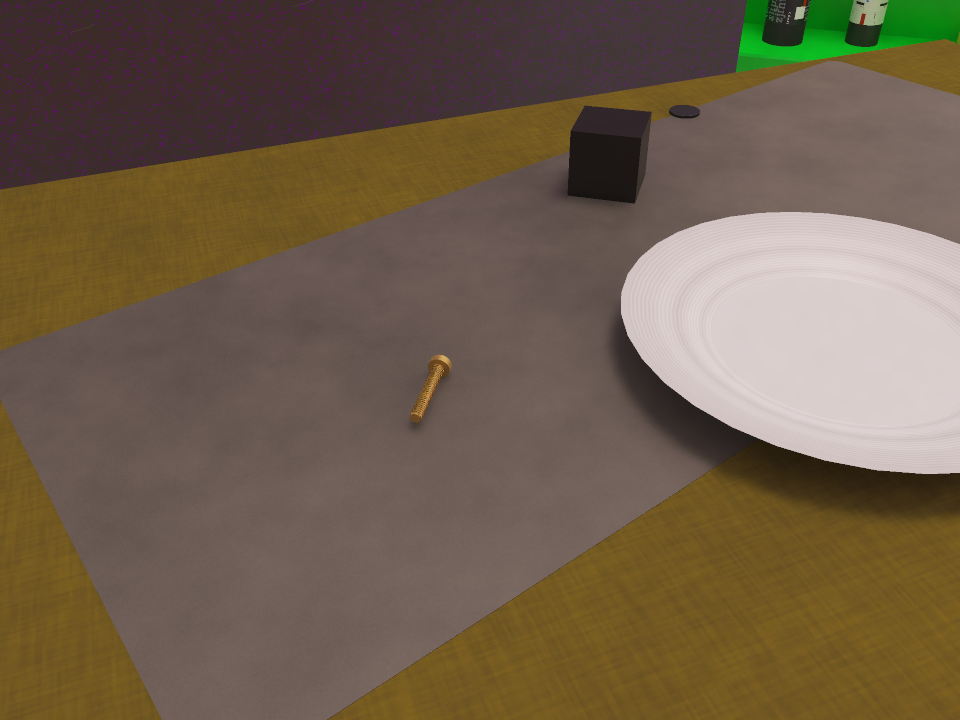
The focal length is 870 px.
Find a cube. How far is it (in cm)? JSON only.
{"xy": [608, 153], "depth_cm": 47.7}
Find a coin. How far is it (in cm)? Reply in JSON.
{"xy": [684, 111], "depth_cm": 59.3}
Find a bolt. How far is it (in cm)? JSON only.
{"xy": [437, 372], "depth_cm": 35.8}
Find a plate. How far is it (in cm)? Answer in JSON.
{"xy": [810, 334], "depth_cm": 38.0}
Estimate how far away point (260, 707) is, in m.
0.247
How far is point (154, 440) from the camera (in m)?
0.338
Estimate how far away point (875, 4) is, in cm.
161.2
